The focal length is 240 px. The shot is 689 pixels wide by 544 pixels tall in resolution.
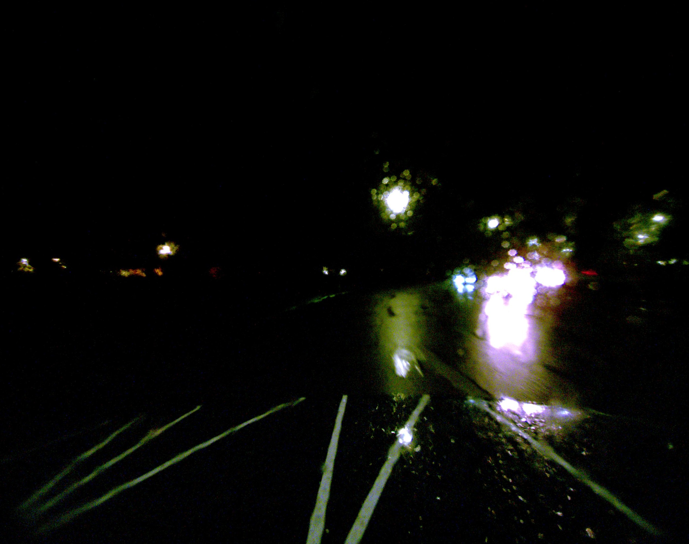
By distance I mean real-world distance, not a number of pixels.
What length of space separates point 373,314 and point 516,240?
48.5 metres

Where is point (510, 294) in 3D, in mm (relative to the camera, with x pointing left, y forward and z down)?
(-10949, 16126, 1293)

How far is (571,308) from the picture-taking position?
985 centimetres

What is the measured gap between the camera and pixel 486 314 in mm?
9068

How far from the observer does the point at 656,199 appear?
16082 mm

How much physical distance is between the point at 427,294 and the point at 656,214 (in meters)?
15.8

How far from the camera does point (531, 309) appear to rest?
32.4ft

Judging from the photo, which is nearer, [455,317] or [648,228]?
[455,317]

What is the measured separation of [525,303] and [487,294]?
546 centimetres

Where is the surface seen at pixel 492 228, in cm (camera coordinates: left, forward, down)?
(-2866, 4722, -903)

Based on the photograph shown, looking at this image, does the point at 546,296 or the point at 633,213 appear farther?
the point at 633,213

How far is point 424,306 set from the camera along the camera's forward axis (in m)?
11.8

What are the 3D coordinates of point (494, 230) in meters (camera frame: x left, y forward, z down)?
(-28.91, 47.01, -8.53)

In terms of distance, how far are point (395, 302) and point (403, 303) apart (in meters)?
0.46

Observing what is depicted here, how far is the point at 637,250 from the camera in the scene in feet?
55.3

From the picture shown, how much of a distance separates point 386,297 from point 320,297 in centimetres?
460

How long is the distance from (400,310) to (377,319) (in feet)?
7.68

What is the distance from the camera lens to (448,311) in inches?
389

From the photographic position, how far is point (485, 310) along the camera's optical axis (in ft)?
32.5

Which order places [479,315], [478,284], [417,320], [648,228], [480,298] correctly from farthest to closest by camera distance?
[478,284] → [648,228] → [480,298] → [479,315] → [417,320]

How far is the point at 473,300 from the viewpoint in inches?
523

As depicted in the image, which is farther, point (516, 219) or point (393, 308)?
point (516, 219)

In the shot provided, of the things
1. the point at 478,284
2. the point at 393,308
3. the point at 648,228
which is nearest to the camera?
the point at 393,308
